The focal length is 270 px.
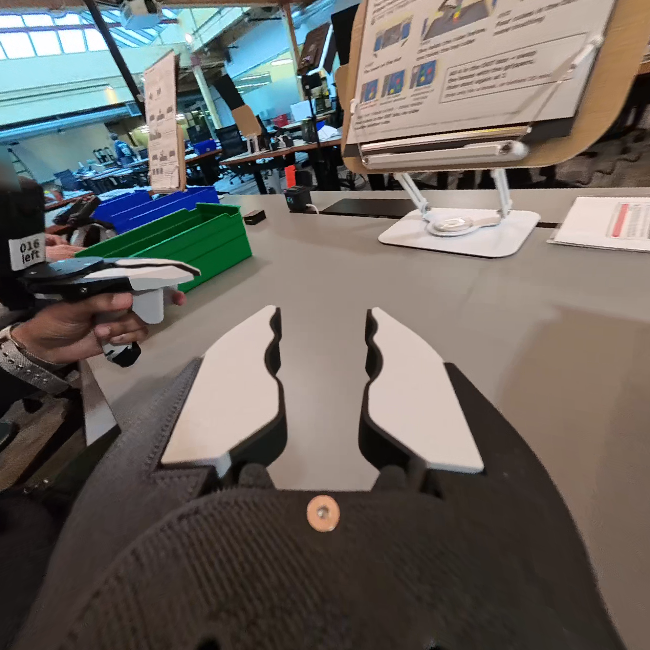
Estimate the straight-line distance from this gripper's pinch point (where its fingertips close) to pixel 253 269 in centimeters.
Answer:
43.5

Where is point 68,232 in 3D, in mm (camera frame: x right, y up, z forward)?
(-836, 302, 890)

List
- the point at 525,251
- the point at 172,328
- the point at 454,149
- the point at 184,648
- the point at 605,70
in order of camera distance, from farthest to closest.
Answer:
the point at 172,328
the point at 525,251
the point at 454,149
the point at 605,70
the point at 184,648

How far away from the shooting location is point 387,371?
0.089 meters

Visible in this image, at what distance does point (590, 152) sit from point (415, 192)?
1848 millimetres

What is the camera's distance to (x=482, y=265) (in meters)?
0.383

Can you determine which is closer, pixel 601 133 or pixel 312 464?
pixel 312 464

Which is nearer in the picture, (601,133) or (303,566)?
(303,566)

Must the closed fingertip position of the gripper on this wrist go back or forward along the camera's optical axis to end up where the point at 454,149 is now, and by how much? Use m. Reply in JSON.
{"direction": "forward", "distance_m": 0.181}

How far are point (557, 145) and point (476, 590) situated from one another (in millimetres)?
388

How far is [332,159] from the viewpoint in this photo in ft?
6.823

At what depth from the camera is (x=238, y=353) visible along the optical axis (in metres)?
0.096

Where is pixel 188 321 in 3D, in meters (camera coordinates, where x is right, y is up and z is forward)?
(-0.222, 0.005, 0.442)

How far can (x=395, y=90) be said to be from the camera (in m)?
0.369

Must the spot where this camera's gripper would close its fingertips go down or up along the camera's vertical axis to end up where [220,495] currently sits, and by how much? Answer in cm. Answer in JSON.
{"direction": "down", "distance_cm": 4.0}

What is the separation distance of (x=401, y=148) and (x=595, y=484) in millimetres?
404

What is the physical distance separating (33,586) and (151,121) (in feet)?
4.989

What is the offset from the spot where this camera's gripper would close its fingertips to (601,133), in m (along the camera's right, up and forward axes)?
(0.260, 0.172, 0.110)

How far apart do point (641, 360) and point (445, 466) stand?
28.8 cm

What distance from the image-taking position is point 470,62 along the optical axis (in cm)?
30.5

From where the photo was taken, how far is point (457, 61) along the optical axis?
31.4 cm

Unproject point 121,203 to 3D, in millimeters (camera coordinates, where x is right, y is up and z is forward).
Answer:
(-916, 547, 1225)

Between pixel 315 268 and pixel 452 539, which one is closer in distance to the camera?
pixel 452 539

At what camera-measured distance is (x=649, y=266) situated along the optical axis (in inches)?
12.13

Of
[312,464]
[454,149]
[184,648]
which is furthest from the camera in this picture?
[454,149]

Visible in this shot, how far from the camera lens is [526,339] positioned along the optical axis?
0.270 m

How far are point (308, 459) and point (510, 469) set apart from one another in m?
0.190
